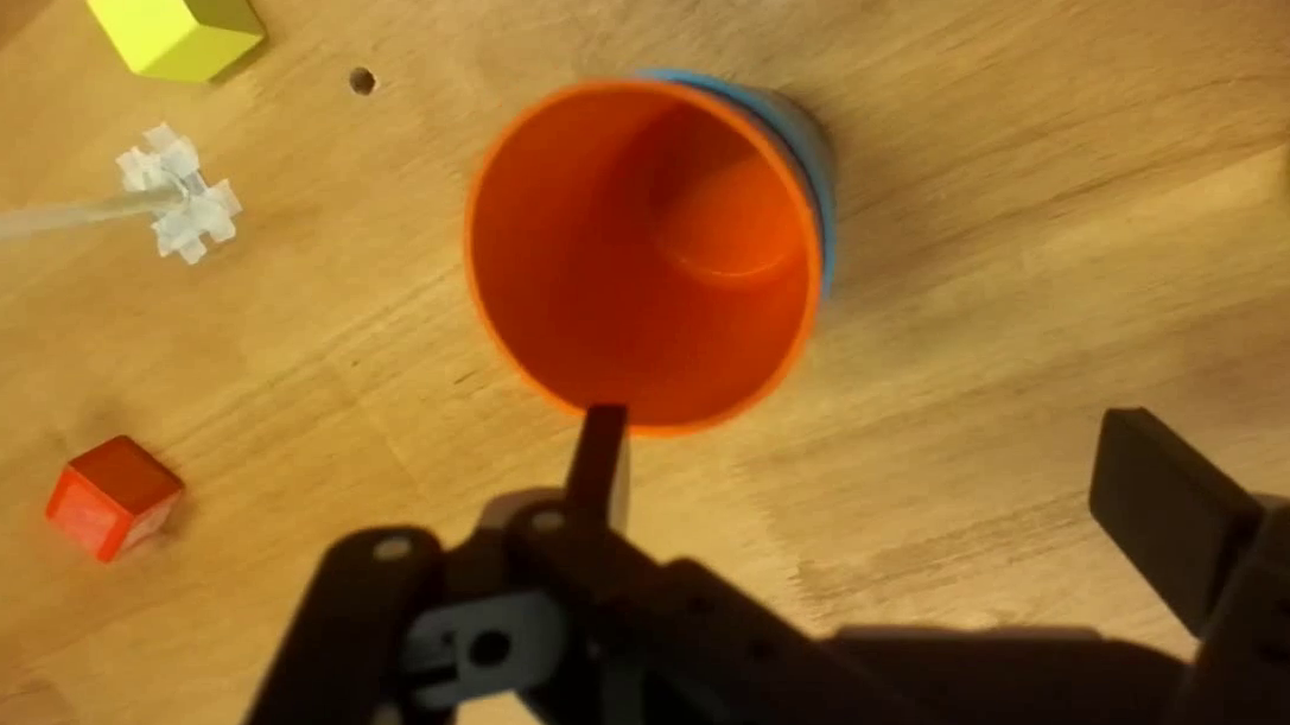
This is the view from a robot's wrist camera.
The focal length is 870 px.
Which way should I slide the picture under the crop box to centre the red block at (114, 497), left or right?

Right

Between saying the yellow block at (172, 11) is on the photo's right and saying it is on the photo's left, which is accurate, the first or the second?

The second

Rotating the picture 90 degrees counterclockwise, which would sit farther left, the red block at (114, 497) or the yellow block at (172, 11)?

The yellow block

